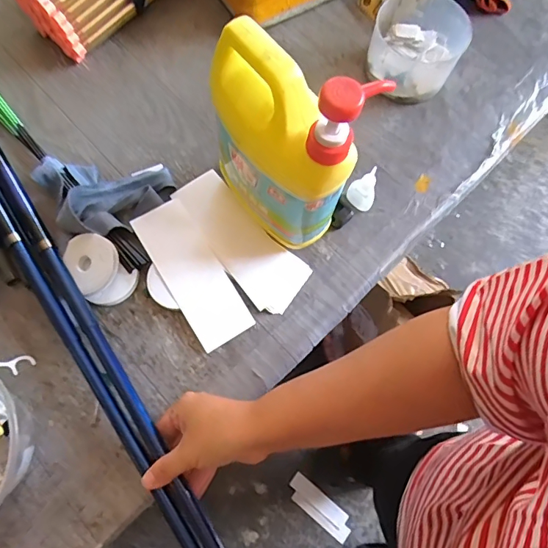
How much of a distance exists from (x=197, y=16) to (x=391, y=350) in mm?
523

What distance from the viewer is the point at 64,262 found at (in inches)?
18.74

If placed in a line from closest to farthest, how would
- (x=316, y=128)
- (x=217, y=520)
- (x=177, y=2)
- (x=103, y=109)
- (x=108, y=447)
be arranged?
(x=316, y=128)
(x=108, y=447)
(x=103, y=109)
(x=177, y=2)
(x=217, y=520)

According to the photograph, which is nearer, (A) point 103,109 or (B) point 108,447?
(B) point 108,447

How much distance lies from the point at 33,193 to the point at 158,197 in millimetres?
154

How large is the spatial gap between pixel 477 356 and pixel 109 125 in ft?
1.595

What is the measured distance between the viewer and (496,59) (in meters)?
0.614

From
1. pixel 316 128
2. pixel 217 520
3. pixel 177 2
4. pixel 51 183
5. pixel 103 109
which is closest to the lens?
pixel 316 128

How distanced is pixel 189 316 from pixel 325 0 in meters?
0.486

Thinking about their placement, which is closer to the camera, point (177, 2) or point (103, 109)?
point (103, 109)

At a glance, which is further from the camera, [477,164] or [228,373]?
[477,164]

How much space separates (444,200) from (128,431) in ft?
1.418

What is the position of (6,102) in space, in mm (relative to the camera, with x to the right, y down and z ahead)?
(-343, -220, 554)

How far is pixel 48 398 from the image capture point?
0.465 metres

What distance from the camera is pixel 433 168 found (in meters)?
0.556

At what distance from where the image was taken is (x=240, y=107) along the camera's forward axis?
354 millimetres

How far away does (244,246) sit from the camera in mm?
507

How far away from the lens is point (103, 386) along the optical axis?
1.458 ft

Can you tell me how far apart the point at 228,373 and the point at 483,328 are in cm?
25.7

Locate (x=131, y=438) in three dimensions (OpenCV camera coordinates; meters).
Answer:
(-0.133, 0.153, 0.432)

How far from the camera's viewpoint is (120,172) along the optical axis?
0.538m

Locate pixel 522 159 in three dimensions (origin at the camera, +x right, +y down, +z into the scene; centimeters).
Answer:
(86.0, -40.1, 154.6)

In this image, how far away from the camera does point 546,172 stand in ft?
5.075
